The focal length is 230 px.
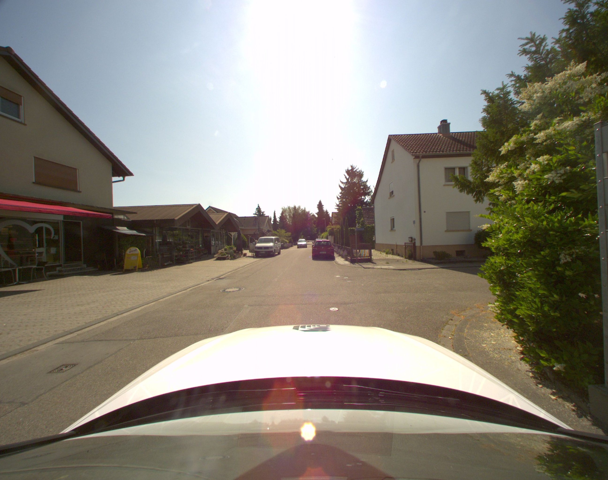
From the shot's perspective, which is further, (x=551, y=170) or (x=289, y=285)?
(x=289, y=285)

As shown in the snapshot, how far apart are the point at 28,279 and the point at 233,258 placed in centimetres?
1216

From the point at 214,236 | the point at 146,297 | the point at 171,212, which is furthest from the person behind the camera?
the point at 214,236

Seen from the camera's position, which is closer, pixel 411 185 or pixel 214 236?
pixel 411 185

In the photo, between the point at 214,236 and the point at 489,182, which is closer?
the point at 489,182

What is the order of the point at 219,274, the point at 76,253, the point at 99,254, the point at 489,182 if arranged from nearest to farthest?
the point at 489,182 → the point at 219,274 → the point at 76,253 → the point at 99,254

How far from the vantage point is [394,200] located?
1772cm

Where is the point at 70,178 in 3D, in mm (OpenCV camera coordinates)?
(-12789, -3194, 12236)

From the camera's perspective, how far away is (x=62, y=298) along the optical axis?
722cm

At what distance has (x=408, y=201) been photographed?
1522cm

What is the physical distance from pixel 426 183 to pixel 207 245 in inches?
838

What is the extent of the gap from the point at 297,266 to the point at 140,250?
10.4 metres

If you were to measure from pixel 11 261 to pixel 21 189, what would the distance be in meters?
4.35

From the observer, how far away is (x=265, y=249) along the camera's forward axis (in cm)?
2145

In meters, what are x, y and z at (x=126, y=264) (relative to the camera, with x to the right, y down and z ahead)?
(-10.14, 1.41, 12.71)

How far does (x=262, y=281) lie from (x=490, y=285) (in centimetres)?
715

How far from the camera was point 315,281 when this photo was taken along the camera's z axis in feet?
26.8

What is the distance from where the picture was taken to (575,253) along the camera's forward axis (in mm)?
2068

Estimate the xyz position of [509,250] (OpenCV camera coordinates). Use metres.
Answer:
(2.34, 0.14, 2.64)

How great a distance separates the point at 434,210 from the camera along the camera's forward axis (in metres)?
14.1

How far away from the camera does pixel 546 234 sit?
2319mm

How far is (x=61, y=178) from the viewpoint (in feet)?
38.5

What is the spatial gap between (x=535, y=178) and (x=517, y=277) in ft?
3.62
